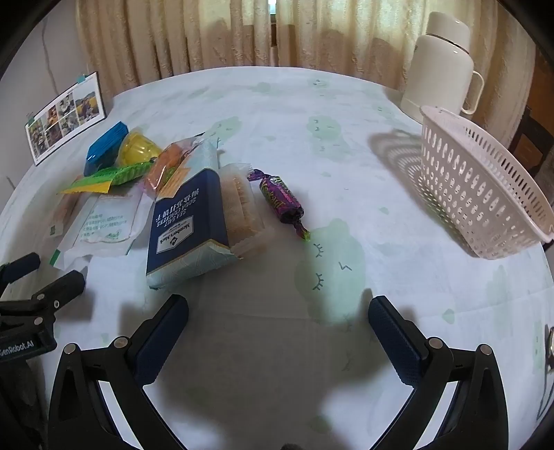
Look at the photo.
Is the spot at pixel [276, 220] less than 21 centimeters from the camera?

Yes

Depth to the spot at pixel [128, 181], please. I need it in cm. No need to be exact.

From the viewpoint of this photo, the spot at pixel [128, 181] is 14 centimeters away.

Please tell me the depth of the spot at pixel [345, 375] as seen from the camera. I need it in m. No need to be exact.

The distance between the lens and the spot at pixel [345, 375] is 0.09 meters.

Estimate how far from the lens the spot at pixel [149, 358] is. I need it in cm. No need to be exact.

The spot at pixel [149, 358] has a depth from the camera of 6 centimeters.

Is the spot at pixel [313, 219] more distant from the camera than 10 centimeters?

Yes

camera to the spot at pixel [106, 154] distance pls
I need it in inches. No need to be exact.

The depth of the spot at pixel [106, 154] is 6 inches.

